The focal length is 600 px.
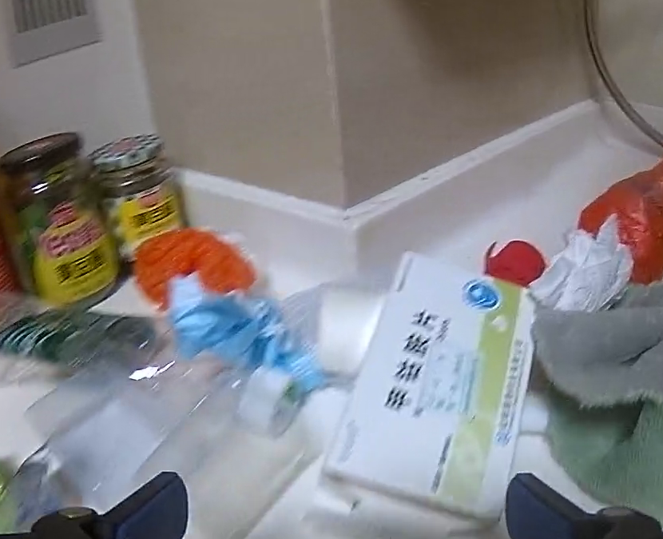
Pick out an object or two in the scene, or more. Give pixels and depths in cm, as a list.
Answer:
- white box [436, 391]: 23.7 cm

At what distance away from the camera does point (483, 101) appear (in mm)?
462

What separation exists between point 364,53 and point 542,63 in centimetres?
26.1

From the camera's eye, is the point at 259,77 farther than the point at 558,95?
No

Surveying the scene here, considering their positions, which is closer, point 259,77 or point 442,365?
point 442,365

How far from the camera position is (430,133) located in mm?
421

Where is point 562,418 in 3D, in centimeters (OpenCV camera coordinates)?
(10.5, 6.6, 25.0)

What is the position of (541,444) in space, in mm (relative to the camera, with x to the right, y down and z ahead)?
(100, 81, 261)

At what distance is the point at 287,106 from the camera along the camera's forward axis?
374 mm

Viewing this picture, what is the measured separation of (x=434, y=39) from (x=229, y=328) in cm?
25.5

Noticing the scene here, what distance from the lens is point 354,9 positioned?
332 mm

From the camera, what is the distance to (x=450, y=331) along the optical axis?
25.8 cm

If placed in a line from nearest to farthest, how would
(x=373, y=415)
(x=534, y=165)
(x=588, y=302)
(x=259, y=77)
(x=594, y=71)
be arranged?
(x=373, y=415) < (x=588, y=302) < (x=259, y=77) < (x=534, y=165) < (x=594, y=71)

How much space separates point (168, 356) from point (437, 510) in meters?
0.148

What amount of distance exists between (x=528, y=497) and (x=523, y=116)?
0.472 metres

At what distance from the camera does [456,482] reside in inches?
8.29

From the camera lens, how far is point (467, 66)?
432 millimetres

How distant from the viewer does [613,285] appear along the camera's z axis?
26.8cm
